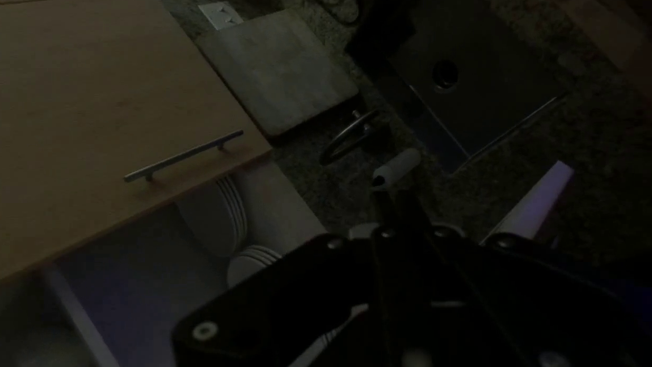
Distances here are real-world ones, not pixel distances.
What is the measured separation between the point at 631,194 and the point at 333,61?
2.967 feet

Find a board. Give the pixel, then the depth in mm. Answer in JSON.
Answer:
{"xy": [280, 71], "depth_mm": 1196}

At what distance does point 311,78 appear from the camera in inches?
48.44

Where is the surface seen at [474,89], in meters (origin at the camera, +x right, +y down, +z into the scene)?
(0.443, -0.281, 1.156)

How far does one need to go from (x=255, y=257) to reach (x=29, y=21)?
545 mm

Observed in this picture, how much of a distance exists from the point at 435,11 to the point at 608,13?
1.383 feet

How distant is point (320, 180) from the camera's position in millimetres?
1095

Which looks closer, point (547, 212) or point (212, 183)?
point (547, 212)

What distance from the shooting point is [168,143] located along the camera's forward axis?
631 millimetres

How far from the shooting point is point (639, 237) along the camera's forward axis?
2.958ft

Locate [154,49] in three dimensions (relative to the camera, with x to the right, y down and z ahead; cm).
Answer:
(-31.7, -24.9, 71.4)

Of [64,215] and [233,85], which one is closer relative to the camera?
[64,215]

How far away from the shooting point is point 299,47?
1279 mm

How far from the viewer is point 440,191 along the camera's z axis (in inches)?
47.43

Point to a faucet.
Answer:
[348, 137]

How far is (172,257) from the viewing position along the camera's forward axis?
2.486ft

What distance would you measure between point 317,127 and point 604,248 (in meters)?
0.818

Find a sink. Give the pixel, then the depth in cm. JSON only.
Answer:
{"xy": [480, 98], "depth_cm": 115.6}

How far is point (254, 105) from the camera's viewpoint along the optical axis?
3.595 feet

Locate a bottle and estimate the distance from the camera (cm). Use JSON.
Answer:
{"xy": [398, 166], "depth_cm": 113.5}

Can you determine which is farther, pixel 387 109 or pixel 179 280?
pixel 387 109
